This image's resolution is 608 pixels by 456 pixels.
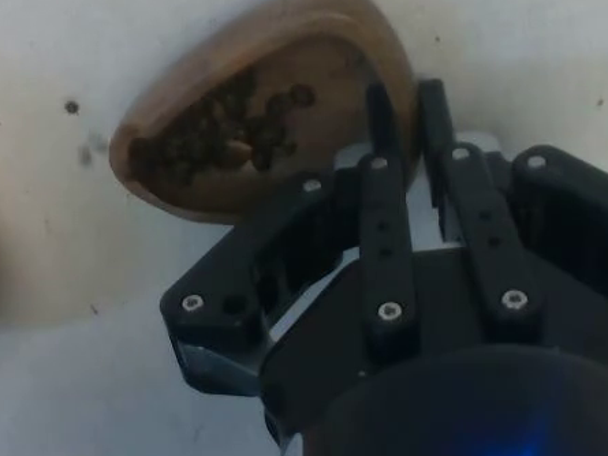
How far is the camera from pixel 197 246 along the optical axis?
30.8 cm

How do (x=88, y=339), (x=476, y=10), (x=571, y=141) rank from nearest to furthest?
(x=476, y=10) < (x=571, y=141) < (x=88, y=339)

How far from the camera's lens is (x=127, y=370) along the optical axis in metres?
0.352

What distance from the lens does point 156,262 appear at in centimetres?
31.4

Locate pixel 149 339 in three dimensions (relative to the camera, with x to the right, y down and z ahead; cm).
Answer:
(-6.3, 4.6, 34.0)

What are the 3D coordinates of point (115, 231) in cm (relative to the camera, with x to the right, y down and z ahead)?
(-6.9, 0.1, 30.5)

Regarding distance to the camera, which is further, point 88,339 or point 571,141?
point 88,339

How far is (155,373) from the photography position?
0.353 metres

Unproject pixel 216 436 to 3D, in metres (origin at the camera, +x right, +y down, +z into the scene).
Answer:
(-0.040, 0.095, 0.379)

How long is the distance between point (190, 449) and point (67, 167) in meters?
0.160

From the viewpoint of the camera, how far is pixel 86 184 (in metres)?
0.292

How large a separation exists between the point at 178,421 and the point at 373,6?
0.699ft

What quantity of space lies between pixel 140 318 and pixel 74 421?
0.248 feet

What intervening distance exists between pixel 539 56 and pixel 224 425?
0.213 m

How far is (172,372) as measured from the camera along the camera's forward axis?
35.2cm

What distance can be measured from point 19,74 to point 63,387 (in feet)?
0.498

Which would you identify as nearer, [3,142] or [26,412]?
[3,142]

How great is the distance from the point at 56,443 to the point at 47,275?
0.105 metres

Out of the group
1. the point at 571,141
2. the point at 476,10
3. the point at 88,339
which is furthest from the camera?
the point at 88,339

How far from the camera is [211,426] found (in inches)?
14.72

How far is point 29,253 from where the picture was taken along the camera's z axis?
0.313m

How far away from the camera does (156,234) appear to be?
1.001ft
